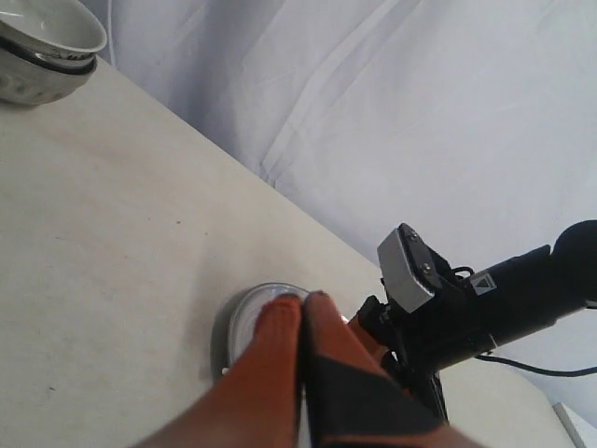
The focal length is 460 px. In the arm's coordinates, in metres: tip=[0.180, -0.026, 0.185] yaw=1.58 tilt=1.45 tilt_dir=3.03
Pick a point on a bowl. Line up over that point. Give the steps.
Bowl: pixel (47, 42)
Where the gripper would land: below the image
Offset right in the image ≈ -0.149 m
Offset up in the image ≈ 0.292 m
Image right, in the arm's axes = (cos(yaw), sin(yaw)) = (cos(1.58), sin(1.58)) = (-0.009, 1.000)
Image up, in the arm's axes = (-sin(yaw), cos(yaw)) = (-1.000, -0.009)
Move = offset right × image right + offset up × image up = -0.149 × (-0.009, 1.000) + 0.292 × (-1.000, -0.009) = (-0.291, -0.152) m
Target = tip + move = (0.180, -0.026) + (-0.291, -0.152) = (-0.111, -0.178) m
Length of the move = √((-0.291)² + (-0.152)²) = 0.328 m
Already lined up (within 0.02 m)? 0.328 ≥ 0.02, so no
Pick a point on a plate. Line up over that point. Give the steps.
Plate: pixel (244, 318)
Where the gripper would land: below the image
Offset right in the image ≈ 0.122 m
Offset up in the image ≈ 0.234 m
Image right, in the arm's axes = (cos(yaw), sin(yaw)) = (cos(1.58), sin(1.58)) = (-0.009, 1.000)
Image up, in the arm's axes = (-sin(yaw), cos(yaw)) = (-1.000, -0.009)
Move = offset right × image right + offset up × image up = 0.122 × (-0.009, 1.000) + 0.234 × (-1.000, -0.009) = (-0.235, 0.120) m
Target = tip + move = (0.180, -0.026) + (-0.235, 0.120) = (-0.055, 0.094) m
Length of the move = √((-0.235)² + 0.120²) = 0.264 m
Already lined up (within 0.02 m)? 0.264 ≥ 0.02, so no
